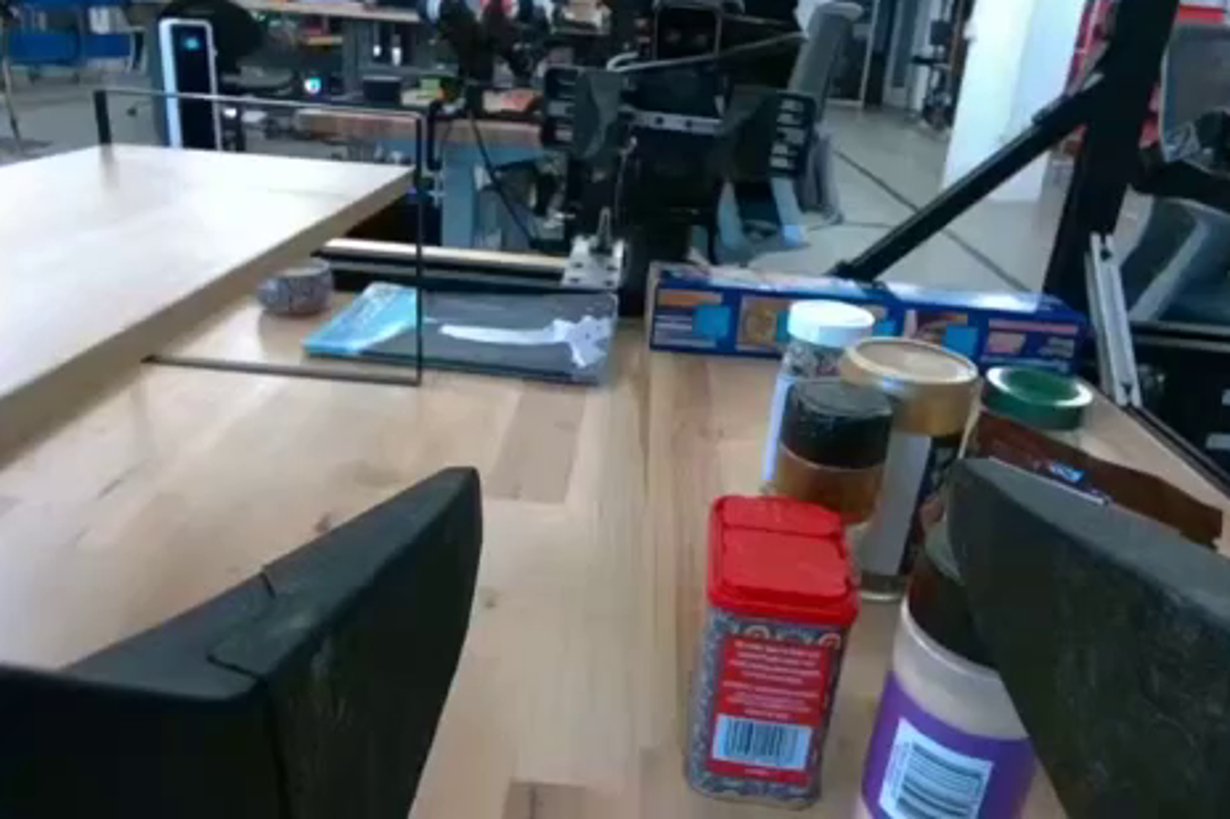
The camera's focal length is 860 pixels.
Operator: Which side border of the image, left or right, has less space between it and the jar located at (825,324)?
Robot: right
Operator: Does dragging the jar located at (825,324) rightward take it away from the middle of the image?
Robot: yes
